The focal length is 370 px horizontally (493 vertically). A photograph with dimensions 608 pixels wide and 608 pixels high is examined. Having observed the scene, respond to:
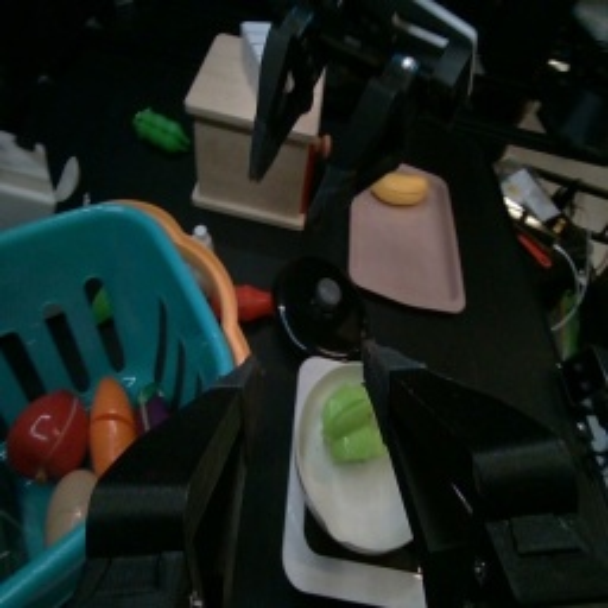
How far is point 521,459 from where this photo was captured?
73mm

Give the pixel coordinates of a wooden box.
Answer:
[238, 108]

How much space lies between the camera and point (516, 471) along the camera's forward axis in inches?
2.82

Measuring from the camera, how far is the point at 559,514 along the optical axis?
7.1 centimetres

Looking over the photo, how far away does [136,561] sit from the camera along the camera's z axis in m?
0.069

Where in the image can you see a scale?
[321, 561]

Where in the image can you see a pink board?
[431,250]

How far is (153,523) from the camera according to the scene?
6.9cm
